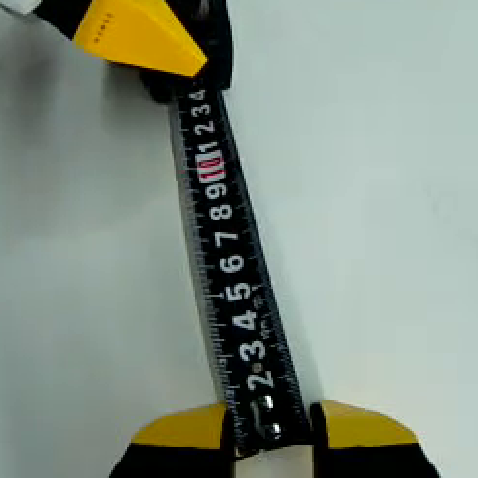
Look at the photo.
The distance between the lens and the black tape measure at (252, 361) is 117 mm.
In reality, the black tape measure at (252, 361) is 23 mm wide.
